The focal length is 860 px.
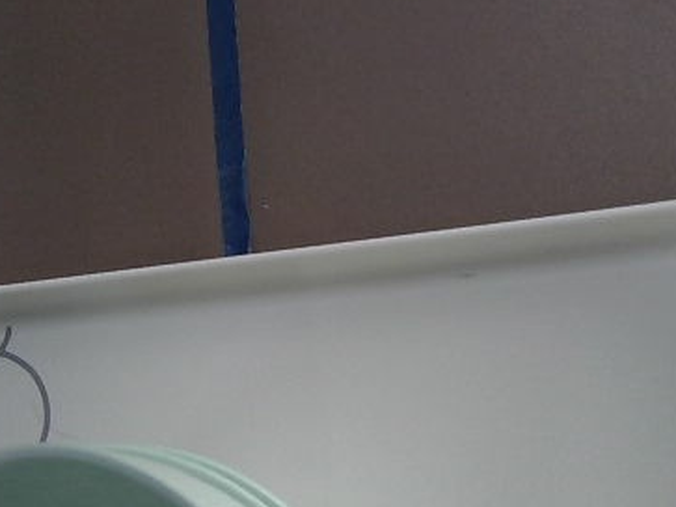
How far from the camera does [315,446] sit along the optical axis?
26.4cm

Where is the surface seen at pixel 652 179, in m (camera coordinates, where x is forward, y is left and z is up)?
(0.271, -0.093, 0.021)

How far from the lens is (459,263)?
0.271m

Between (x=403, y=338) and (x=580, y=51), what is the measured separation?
0.345 ft

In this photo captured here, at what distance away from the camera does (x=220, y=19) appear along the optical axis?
12.07 inches

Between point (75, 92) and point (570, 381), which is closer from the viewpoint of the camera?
point (570, 381)

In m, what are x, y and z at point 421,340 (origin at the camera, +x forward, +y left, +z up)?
(0.268, -0.026, -0.027)

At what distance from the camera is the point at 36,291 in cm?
28.8

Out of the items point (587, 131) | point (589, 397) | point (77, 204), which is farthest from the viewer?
point (77, 204)

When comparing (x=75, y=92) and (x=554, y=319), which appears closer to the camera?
(x=554, y=319)

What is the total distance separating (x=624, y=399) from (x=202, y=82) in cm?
17.1

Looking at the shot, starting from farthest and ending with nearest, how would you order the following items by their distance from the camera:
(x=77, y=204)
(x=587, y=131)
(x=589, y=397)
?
(x=77, y=204) > (x=587, y=131) > (x=589, y=397)

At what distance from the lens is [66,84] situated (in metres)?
0.311

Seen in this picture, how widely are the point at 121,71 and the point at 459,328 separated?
0.150m

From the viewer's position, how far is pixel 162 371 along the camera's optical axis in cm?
27.8

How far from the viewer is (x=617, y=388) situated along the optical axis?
25.6cm

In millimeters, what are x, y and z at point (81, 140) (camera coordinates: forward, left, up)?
(304, 92, 40)

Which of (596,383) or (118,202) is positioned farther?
(118,202)

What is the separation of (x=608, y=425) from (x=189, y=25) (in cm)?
19.2

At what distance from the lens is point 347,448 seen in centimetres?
26.3

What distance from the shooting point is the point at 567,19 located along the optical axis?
28.7cm

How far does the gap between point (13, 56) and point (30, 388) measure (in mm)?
125

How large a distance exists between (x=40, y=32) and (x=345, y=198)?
134 mm
